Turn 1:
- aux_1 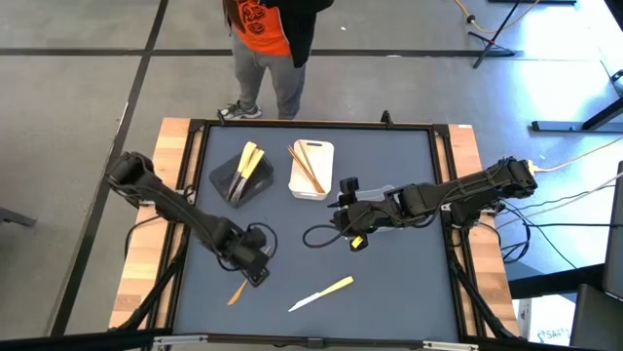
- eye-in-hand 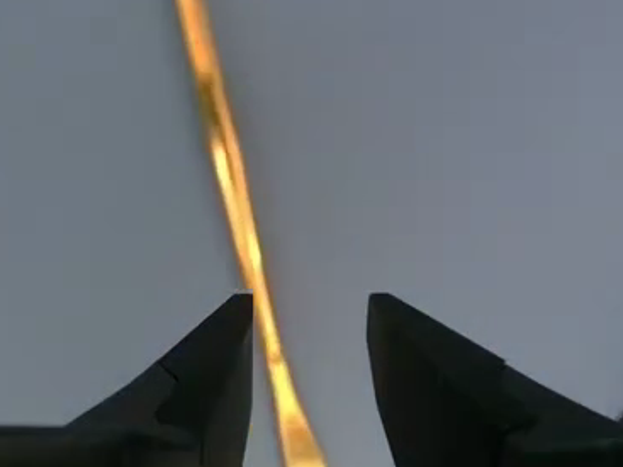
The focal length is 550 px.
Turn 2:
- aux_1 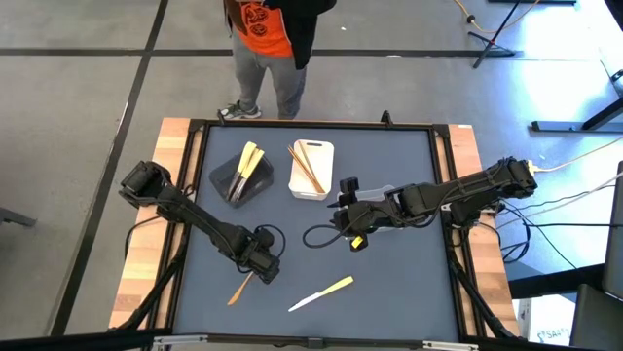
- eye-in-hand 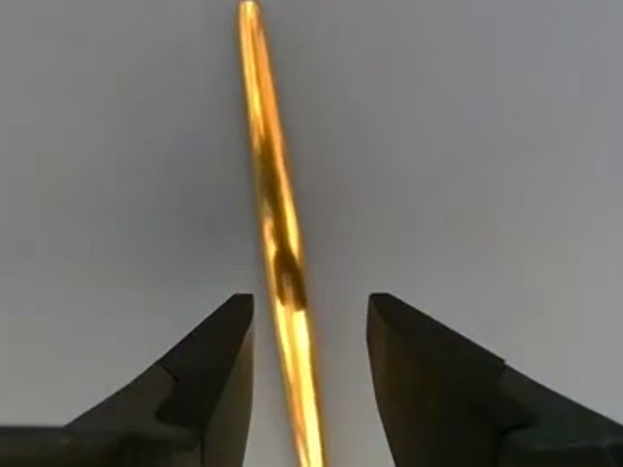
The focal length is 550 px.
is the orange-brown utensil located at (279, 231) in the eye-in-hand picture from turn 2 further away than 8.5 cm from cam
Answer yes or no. yes
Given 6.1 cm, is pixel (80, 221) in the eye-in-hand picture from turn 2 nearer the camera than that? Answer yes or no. no
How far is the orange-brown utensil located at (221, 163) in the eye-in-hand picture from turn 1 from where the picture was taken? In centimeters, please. About 15.8 cm from the camera.
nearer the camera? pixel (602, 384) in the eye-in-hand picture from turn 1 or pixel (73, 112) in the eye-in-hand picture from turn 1 Pixel (73, 112) in the eye-in-hand picture from turn 1, I think.
